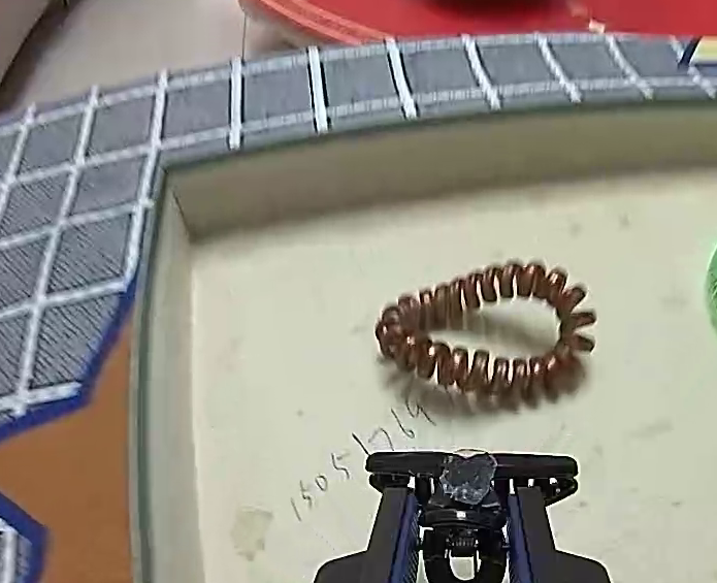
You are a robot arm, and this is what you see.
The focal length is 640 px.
Do you think pixel x=498, y=558 or pixel x=330, y=305 is closer to the camera? Pixel x=498, y=558 is closer to the camera.
What's the camera's distance to pixel x=634, y=472? 0.155 meters.
distance pixel x=665, y=572 and pixel x=595, y=527 About 0.022 meters.
checking depth order, pixel x=369, y=221 or pixel x=665, y=572 nearer the camera? pixel x=665, y=572
Measure pixel x=634, y=472 to pixel x=498, y=558, straight line. Just about 0.064 meters.
